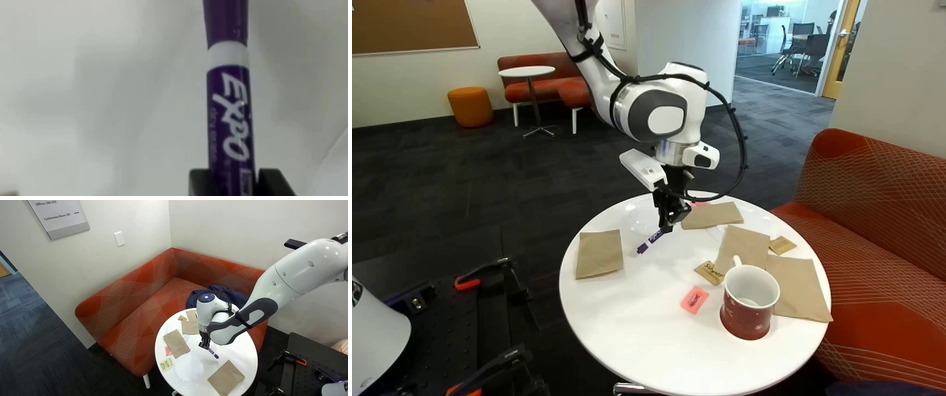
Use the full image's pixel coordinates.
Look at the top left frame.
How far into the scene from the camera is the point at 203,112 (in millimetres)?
224

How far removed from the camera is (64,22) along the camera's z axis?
8.44 inches

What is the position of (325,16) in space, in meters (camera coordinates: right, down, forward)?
(0.066, -0.035, 0.223)

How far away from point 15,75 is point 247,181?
0.116 meters

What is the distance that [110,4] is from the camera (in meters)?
0.215

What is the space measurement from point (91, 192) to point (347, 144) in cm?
12.2

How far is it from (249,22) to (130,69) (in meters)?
0.057

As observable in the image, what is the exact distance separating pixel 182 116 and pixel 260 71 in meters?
0.041

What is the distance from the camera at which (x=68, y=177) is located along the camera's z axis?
223 mm

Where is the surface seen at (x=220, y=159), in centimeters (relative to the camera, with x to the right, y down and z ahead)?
(1.6, 2.1, 16.4)

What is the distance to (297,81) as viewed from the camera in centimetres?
22.5

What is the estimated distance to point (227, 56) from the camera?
0.180 m

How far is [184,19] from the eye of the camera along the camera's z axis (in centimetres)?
21.8

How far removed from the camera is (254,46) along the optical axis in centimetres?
22.2

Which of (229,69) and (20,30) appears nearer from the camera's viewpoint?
(229,69)

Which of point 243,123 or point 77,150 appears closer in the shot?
point 243,123

